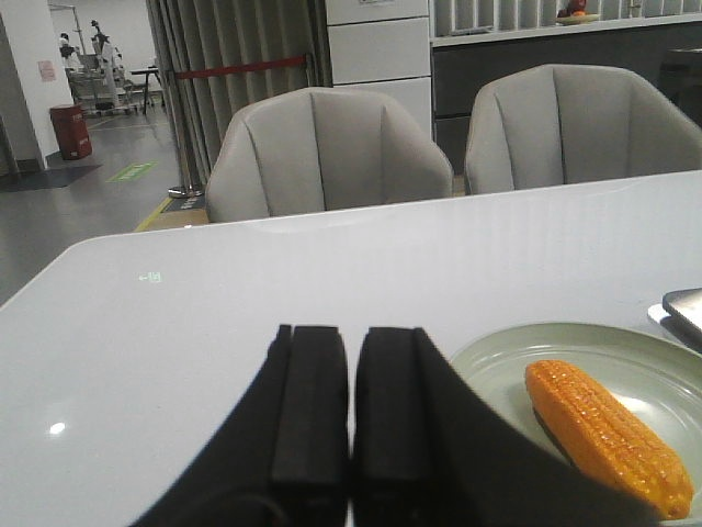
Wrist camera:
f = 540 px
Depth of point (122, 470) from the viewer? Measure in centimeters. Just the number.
37.3
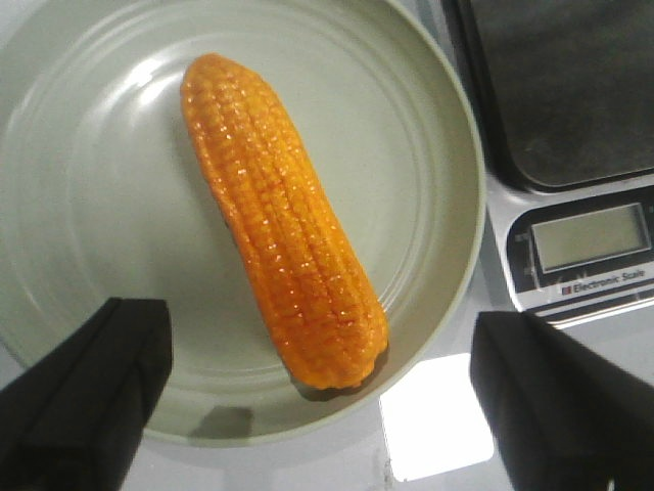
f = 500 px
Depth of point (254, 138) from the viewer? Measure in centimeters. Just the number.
18.1
